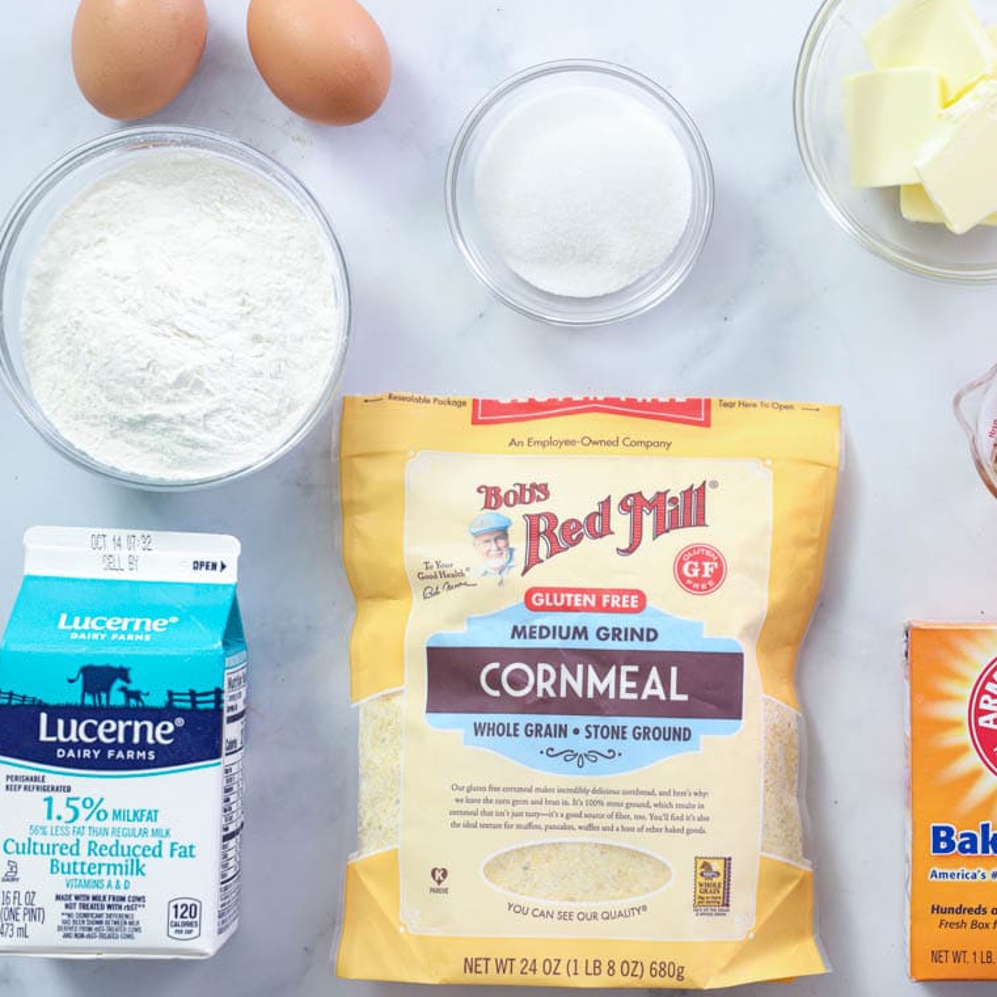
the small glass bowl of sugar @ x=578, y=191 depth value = 65.3 centimetres.
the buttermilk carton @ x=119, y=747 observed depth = 63.1 centimetres.
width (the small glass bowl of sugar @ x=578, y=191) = 9.5 centimetres.
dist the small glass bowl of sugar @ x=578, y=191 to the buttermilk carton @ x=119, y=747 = 24.8 centimetres.
